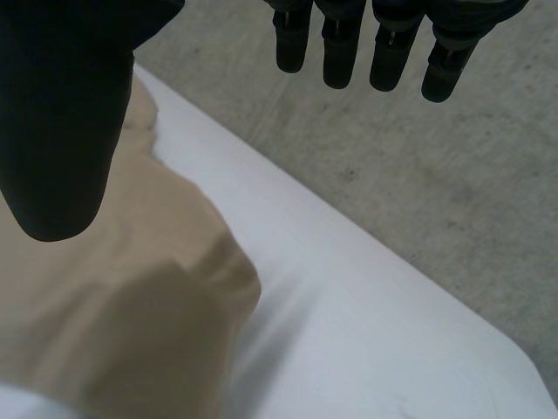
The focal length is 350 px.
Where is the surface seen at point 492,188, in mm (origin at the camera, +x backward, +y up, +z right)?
(-582, 30, 369)

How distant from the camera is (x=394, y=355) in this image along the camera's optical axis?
367 mm

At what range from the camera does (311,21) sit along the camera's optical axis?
63.5cm

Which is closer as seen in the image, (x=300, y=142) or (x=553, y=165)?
(x=553, y=165)

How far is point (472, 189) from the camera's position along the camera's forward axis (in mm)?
594

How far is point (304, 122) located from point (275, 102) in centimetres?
7.3

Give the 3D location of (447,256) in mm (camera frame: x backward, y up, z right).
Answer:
(-632, -92, 318)

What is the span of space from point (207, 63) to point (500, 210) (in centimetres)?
63.7

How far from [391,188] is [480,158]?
0.15m

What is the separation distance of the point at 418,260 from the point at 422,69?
345 millimetres

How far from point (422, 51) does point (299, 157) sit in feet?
0.94

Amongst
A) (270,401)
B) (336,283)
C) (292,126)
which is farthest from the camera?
(292,126)

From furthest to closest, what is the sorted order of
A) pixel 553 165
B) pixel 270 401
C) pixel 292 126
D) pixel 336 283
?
pixel 292 126, pixel 553 165, pixel 336 283, pixel 270 401

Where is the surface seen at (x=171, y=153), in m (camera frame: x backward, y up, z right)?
(-0.499, 0.078, -0.152)

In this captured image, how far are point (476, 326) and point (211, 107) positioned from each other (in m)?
0.66

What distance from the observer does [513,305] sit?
0.61m

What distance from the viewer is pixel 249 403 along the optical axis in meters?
0.23

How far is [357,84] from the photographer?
62.9cm

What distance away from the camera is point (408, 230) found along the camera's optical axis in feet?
2.13

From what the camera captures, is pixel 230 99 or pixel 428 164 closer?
pixel 428 164

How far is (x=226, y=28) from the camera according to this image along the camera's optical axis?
2.304 ft

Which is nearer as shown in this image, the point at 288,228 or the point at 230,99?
the point at 288,228

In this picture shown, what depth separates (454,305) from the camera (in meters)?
0.60
